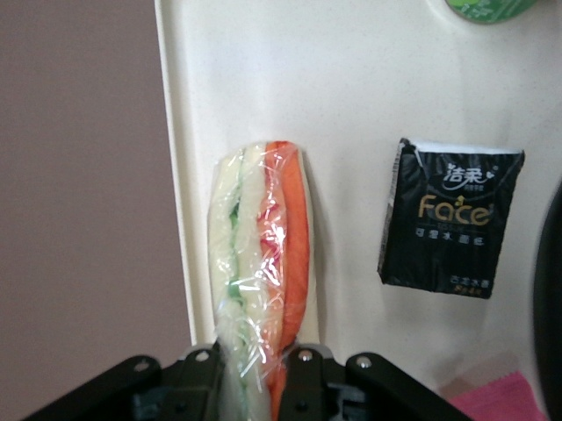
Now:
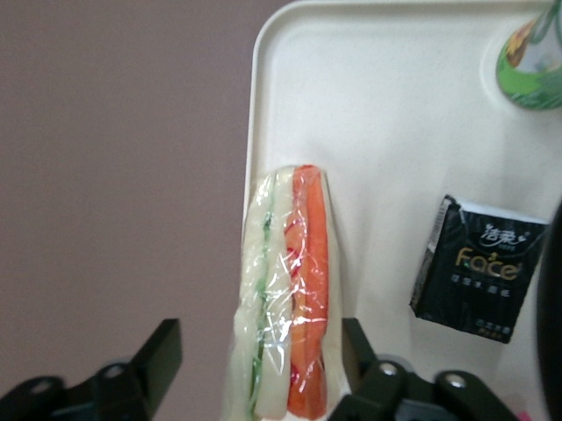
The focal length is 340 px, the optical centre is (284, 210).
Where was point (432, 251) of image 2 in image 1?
[391, 205]
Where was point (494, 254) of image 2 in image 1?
[461, 198]
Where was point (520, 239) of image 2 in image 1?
[488, 175]
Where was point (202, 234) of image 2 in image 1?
[137, 225]
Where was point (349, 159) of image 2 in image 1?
[287, 113]
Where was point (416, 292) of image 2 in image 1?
[381, 255]
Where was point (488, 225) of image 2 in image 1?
[450, 165]
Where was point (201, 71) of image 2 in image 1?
[104, 35]
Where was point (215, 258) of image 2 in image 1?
[156, 249]
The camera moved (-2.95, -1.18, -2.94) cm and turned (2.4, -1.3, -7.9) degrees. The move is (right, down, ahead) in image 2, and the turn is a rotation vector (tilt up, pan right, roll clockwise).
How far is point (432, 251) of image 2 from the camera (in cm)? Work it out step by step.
Same point in image 1: (391, 205)
Lens distortion: small
With the camera's turn undone = (391, 205) rotated by (-2.4, 1.3, 7.9) degrees = (398, 235)
Disparity in x = 398 - 432 = -34 px
Pixels from centre = 398 - 284 = 114 px
Depth = (focal length * move right - pixels from centre * move ahead) / disparity = (340 * (-2.95) - 114 * (-2.94)) / (-34) = (-1003 - (-335.16)) / (-34) = -667.84 / (-34) = 19.6 cm
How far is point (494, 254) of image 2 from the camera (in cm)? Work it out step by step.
Same point in image 1: (461, 198)
Lens distortion: small
With the camera's turn undone = (461, 198) rotated by (-2.4, 1.3, 7.9) degrees = (470, 237)
Disparity in x = 470 - 494 = -24 px
Pixels from centre = 470 - 284 = 186 px
Depth = (focal length * move right - pixels from centre * move ahead) / disparity = (340 * (-2.95) - 186 * (-2.94)) / (-24) = (-1003 - (-546.84)) / (-24) = -456.16 / (-24) = 19.0 cm
